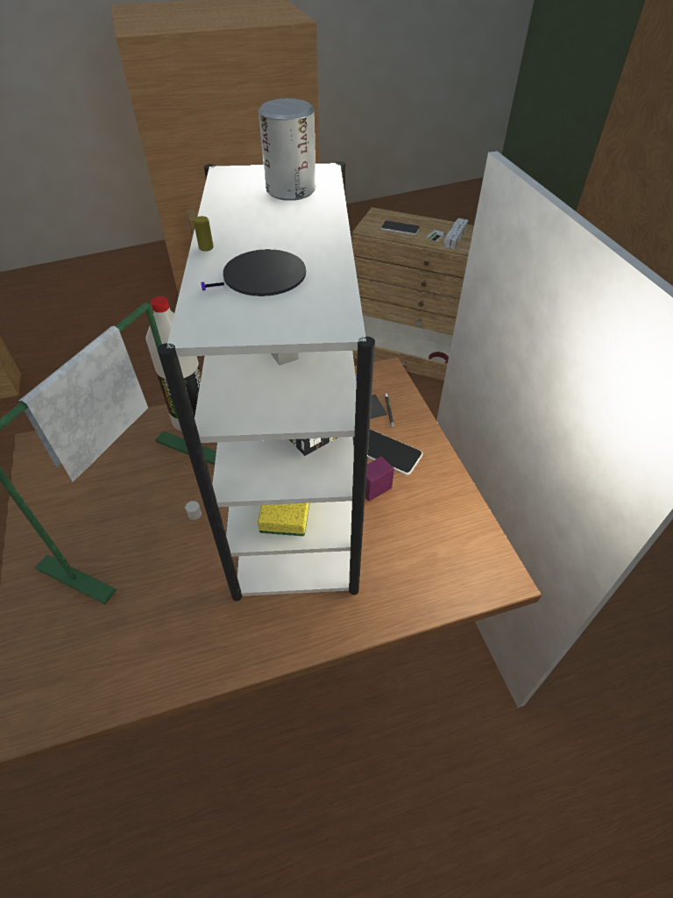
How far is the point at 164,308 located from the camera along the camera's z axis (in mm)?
1034

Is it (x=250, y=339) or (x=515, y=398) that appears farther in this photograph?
(x=515, y=398)

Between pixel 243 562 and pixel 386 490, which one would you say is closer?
pixel 243 562

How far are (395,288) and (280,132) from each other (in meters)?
1.806

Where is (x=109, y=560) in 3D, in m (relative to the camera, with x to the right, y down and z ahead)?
(-0.418, 0.206, 1.020)

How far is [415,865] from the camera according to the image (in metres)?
1.322

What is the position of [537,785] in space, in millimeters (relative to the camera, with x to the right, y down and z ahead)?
(522, 872, 1434)

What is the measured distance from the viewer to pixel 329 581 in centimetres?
98.0

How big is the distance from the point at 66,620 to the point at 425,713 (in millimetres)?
1037

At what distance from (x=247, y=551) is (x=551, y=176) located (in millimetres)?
3590

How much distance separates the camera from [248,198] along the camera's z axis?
79.7cm

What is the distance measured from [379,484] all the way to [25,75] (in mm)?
2778

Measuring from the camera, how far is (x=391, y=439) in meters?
1.212

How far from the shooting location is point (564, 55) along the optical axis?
316.1 centimetres

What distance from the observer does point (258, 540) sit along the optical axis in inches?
34.68

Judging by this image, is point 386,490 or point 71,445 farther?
point 386,490

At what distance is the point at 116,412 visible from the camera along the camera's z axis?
0.932 meters
